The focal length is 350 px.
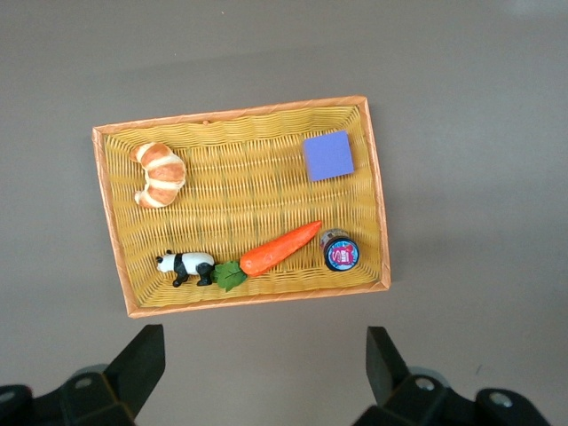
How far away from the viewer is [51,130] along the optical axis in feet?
1.781

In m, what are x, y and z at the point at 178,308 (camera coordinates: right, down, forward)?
(-0.158, 0.134, 0.503)

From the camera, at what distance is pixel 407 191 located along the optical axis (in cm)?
55.5

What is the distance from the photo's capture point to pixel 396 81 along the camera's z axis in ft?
1.767

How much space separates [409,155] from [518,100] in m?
0.193

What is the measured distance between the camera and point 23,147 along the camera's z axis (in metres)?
0.545

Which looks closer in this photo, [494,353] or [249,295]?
[249,295]

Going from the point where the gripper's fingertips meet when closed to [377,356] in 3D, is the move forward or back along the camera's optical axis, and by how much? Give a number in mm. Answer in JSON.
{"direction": "back", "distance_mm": 35}

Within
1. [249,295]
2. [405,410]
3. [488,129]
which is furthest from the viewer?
[488,129]

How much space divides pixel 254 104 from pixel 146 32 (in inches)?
7.87

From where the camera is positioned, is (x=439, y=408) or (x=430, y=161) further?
(x=430, y=161)

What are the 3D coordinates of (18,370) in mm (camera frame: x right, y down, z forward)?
(-453, 259, 576)

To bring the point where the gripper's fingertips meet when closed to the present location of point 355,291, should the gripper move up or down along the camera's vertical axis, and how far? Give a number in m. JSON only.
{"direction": "down", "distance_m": 0.047}

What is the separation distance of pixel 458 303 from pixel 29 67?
0.786 m

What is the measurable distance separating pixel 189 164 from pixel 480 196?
47.1 cm

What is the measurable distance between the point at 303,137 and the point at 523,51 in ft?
1.212

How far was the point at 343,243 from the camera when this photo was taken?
468mm

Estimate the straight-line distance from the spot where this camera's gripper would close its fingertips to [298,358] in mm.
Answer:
450

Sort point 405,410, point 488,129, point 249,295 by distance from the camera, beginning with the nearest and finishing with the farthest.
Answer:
point 405,410 < point 249,295 < point 488,129

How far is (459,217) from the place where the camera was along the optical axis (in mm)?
559

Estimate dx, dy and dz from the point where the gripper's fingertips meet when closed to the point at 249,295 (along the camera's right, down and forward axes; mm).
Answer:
(-45, 54, 348)

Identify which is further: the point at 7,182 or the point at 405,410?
the point at 7,182

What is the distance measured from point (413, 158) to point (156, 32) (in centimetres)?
44.9

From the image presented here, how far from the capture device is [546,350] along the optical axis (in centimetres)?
57.8

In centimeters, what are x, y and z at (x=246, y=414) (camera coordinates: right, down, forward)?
(-7.0, 33.8, 58.5)

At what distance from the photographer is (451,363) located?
0.579 m

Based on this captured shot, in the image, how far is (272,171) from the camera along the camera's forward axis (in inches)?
21.45
